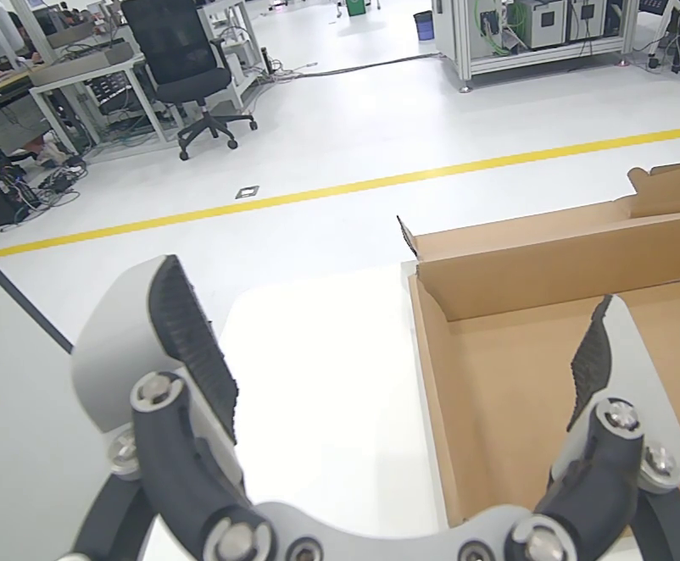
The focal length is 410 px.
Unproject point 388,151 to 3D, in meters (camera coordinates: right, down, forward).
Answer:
(0.281, -0.746, 2.314)

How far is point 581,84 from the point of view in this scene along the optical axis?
2.402m

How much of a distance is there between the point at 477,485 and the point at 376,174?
2038 millimetres

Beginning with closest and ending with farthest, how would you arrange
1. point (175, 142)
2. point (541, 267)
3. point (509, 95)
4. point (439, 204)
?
point (541, 267)
point (439, 204)
point (509, 95)
point (175, 142)

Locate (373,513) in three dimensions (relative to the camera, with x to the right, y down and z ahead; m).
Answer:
(0.024, 0.168, 0.290)

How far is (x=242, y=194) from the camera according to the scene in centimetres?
234.5

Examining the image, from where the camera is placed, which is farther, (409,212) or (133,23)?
(133,23)

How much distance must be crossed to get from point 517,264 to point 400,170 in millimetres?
1855

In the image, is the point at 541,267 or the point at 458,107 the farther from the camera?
the point at 458,107

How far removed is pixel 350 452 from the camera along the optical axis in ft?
1.073

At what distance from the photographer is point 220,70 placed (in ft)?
9.561

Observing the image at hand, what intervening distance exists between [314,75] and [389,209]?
2574 millimetres

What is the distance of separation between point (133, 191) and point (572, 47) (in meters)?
3.056

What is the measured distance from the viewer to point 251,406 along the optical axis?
15.12 inches

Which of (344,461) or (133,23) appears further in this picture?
(133,23)

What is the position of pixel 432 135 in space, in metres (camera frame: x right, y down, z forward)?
(0.550, -0.866, 2.352)

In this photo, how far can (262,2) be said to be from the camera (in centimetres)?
639.7

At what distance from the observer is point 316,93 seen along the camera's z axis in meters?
3.436

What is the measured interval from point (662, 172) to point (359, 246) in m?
1.317

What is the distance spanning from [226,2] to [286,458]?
4.034m

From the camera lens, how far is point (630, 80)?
2304 millimetres

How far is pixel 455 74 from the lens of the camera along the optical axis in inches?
119.89

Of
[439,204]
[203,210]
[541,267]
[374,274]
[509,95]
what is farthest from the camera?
[509,95]
